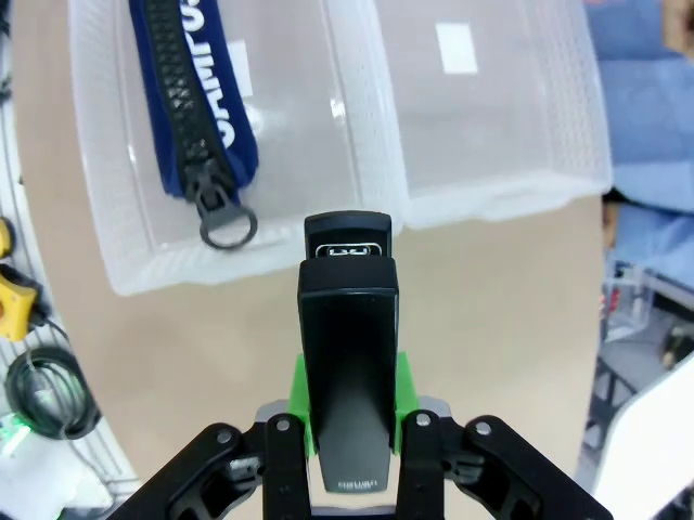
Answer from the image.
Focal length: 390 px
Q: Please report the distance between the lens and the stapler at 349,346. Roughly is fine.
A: 10cm
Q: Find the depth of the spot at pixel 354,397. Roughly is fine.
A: 11cm
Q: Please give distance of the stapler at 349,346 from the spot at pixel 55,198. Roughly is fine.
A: 33cm
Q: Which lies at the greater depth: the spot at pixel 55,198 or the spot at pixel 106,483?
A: the spot at pixel 106,483
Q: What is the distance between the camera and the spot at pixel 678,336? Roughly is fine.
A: 164cm
